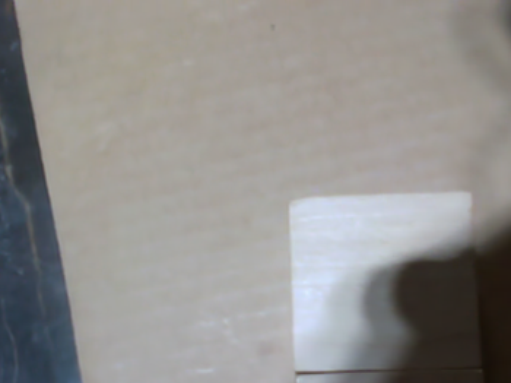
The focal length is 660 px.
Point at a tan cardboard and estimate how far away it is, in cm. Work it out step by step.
Position in the image: (181, 174)
Edge pixels: (60, 240), (487, 163)
Size in the image = √((487 − 60)² + (240 − 163)²) = 434 px
Real size ≈ 15.3 cm
Depth = focal length × real size / size in the image = 660 × 15.3 / 434 = 23.3 cm
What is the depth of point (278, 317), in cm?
22.9
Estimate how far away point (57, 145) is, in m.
0.244
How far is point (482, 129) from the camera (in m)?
0.230
